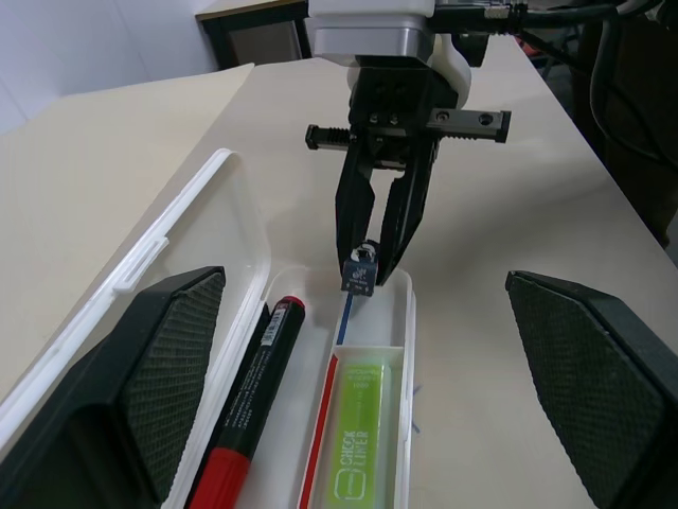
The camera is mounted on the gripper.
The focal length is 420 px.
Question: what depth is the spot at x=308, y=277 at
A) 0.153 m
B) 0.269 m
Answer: B

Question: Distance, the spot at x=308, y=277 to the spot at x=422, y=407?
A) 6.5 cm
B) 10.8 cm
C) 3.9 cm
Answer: B

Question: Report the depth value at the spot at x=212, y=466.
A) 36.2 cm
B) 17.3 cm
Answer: B

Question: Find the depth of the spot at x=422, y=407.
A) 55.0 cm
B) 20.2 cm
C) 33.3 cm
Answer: B

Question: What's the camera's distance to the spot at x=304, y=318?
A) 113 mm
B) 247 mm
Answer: B

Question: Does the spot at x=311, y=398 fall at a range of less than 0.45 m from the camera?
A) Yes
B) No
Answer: A

